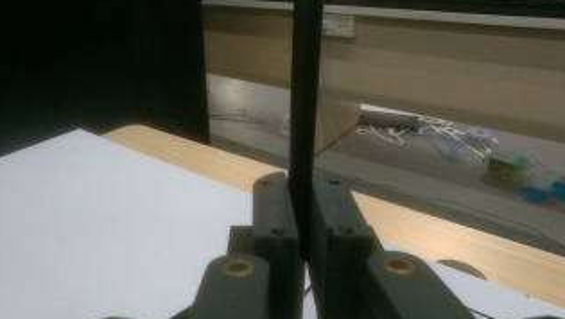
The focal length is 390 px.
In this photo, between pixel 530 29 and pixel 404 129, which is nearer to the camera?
pixel 530 29

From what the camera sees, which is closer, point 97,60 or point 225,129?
point 97,60

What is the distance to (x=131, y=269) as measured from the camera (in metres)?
0.316

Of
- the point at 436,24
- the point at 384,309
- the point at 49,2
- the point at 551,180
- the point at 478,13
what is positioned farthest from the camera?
the point at 551,180

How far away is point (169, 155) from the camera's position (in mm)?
543

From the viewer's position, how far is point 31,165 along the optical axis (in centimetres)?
47.1

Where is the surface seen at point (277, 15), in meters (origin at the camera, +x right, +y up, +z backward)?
(-0.024, 0.573, -1.582)

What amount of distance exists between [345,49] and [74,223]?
132.4cm

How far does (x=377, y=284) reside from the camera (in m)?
0.065

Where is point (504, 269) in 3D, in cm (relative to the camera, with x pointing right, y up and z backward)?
(19.7, -9.8, -35.1)

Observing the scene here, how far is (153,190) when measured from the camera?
0.425 metres

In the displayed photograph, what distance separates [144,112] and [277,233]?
1177 millimetres

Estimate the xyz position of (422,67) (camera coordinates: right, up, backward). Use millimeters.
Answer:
(492, 325, -1424)

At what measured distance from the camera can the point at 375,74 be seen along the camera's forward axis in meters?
1.517

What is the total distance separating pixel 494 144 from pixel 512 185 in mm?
359

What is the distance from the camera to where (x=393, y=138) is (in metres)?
2.052

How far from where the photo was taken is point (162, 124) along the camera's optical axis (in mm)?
1239

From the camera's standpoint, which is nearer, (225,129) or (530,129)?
(530,129)

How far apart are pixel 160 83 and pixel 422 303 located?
1.233 metres

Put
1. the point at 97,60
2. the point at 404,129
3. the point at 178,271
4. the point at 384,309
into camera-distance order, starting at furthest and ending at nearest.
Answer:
the point at 404,129 → the point at 97,60 → the point at 178,271 → the point at 384,309

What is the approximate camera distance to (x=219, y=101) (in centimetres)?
257.5

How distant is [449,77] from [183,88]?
914mm

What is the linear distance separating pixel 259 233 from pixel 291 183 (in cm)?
2.5
